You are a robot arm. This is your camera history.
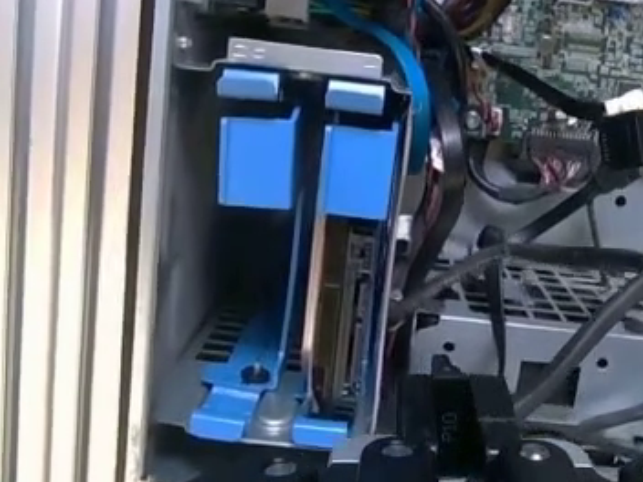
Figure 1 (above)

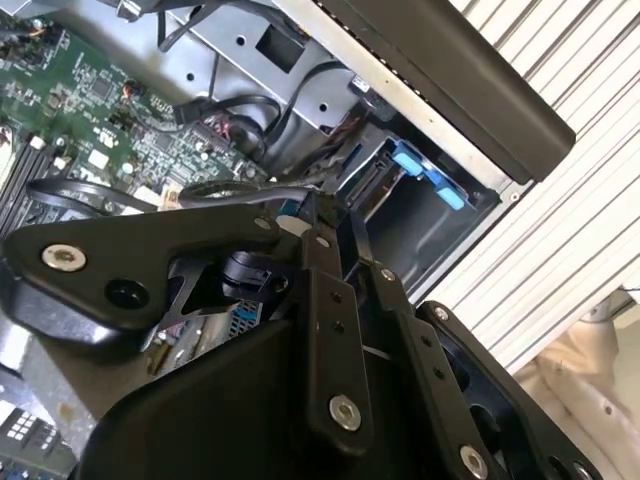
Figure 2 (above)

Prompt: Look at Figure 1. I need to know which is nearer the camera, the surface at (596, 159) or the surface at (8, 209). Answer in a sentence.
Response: For the surface at (596, 159) versus the surface at (8, 209), closer to the camera is the surface at (596, 159).

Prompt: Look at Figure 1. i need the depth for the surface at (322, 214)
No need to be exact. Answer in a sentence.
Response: By my estimate, the surface at (322, 214) is 8 in from the camera.

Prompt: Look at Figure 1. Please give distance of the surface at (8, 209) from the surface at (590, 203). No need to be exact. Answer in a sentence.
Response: Taking depth into account, the surface at (8, 209) and the surface at (590, 203) are 11 in apart.

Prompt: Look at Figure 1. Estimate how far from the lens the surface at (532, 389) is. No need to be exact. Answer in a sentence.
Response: The surface at (532, 389) appears at a camera distance of 11 in.

